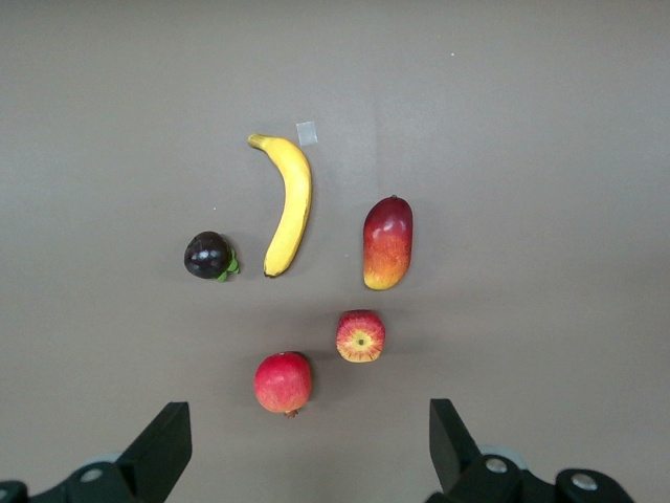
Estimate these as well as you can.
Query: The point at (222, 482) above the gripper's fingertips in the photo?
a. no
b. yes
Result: a. no
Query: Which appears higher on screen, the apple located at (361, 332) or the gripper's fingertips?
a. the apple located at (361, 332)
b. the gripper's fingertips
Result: a. the apple located at (361, 332)
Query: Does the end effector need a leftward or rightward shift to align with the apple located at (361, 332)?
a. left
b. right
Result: b. right
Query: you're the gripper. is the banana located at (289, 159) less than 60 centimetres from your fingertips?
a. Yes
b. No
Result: a. Yes
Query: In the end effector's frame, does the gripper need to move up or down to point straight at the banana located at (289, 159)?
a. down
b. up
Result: b. up
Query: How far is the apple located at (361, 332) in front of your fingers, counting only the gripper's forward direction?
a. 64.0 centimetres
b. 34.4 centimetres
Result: b. 34.4 centimetres
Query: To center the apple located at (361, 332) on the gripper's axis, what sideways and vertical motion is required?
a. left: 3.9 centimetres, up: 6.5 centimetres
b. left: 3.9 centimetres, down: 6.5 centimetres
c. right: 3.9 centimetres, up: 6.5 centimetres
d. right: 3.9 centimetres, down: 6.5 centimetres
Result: d. right: 3.9 centimetres, down: 6.5 centimetres
